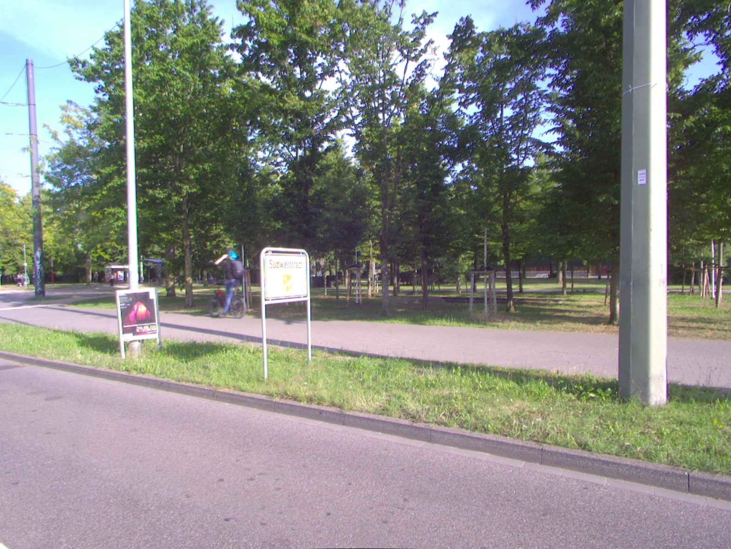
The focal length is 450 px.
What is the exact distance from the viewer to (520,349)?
7631mm

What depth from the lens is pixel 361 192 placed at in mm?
11812

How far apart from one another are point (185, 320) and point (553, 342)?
10.1m

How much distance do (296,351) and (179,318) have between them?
23.3 ft

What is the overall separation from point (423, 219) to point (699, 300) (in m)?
12.1

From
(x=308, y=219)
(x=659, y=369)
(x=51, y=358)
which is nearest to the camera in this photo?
(x=659, y=369)

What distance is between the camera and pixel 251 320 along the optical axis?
1254 cm

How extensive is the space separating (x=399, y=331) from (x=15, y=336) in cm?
940

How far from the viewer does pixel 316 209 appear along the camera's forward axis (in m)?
14.0

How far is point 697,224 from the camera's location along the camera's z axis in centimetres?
867

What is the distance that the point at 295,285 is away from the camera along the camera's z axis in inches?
260

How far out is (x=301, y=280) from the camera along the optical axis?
22.1 feet

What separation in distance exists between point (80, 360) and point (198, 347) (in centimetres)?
199

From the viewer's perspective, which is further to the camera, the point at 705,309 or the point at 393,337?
the point at 705,309

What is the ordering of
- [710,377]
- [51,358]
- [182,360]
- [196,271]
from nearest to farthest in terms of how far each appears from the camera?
[710,377], [182,360], [51,358], [196,271]

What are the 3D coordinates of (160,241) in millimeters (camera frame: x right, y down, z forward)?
(-8218, -1281, 17883)

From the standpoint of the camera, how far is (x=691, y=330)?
9.47 meters

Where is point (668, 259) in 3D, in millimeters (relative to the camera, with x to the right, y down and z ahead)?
(3082, -144, 4612)

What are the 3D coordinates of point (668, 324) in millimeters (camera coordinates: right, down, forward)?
(3076, 486, 4589)

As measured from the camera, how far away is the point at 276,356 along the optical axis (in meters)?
7.49

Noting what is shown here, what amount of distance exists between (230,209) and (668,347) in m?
14.0

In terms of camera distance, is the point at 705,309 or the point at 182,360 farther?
the point at 705,309

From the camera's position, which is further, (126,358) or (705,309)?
(705,309)
